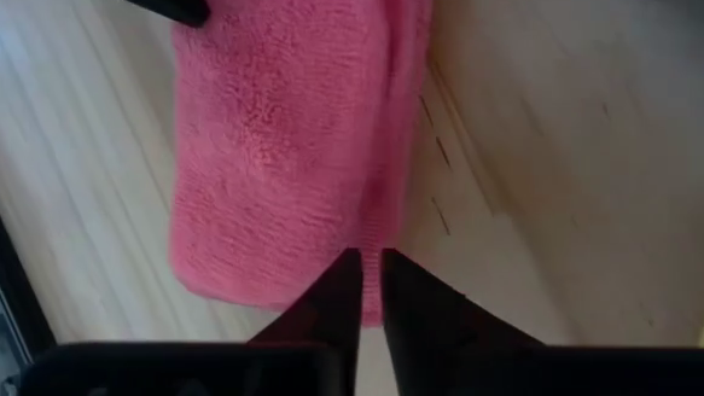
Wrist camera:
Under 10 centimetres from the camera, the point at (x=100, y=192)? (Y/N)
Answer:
N
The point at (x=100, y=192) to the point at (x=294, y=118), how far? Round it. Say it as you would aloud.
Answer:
Eighteen centimetres
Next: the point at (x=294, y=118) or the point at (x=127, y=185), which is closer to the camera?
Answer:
The point at (x=294, y=118)
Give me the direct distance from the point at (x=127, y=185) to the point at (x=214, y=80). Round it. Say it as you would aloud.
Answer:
Twelve centimetres
